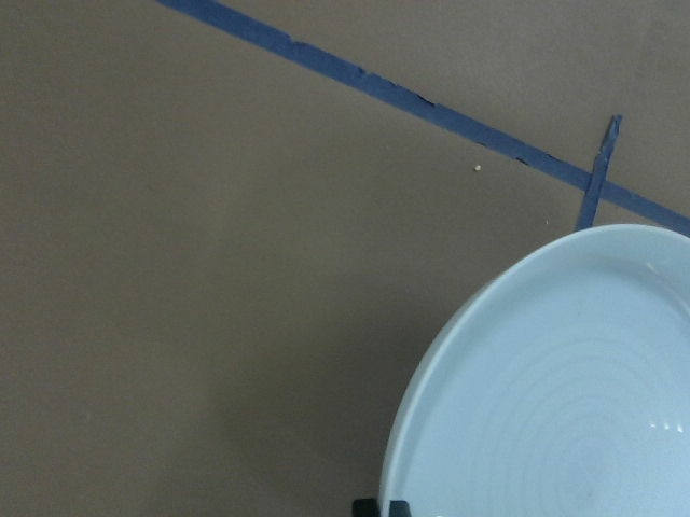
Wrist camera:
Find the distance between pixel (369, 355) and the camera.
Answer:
Estimated at 21.8 cm.
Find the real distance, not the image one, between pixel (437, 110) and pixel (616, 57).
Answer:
They're about 11.0 cm apart.
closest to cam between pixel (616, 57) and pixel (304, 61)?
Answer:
Going with pixel (304, 61).
